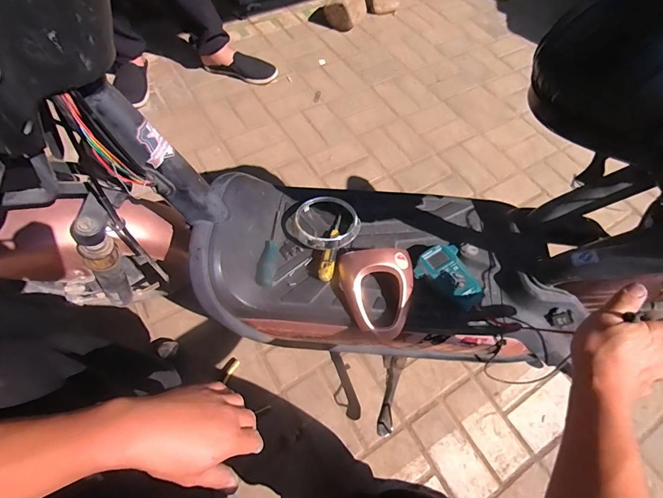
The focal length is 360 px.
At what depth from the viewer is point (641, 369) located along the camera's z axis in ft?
1.095

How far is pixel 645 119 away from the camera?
270 millimetres

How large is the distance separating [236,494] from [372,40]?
5.219 feet

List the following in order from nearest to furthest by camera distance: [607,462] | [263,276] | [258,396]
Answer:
[607,462], [263,276], [258,396]

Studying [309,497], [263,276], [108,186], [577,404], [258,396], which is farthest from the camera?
[258,396]

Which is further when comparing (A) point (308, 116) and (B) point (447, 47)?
(B) point (447, 47)

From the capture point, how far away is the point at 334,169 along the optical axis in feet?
3.674

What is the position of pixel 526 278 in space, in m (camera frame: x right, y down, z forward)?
(0.292, 0.043, 0.531)

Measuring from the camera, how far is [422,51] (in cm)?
145.3

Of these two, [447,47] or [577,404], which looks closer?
[577,404]

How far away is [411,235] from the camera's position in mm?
609

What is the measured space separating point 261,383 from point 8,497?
21.40 inches

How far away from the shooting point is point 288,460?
72.5 centimetres

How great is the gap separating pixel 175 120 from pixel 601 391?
4.421ft

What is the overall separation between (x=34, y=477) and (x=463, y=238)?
59.6cm

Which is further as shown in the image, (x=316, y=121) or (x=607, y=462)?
(x=316, y=121)

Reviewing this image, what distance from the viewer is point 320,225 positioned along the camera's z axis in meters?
0.634

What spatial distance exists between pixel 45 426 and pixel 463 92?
146.9 cm

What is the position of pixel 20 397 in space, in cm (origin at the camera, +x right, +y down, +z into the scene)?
(-28.1, 13.4, 32.0)

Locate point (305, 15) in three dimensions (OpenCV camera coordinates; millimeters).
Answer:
(-110, -1002, 1527)

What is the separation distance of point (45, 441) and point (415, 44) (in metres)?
1.668

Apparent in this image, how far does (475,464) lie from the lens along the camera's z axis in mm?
738

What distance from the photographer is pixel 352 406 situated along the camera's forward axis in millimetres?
783
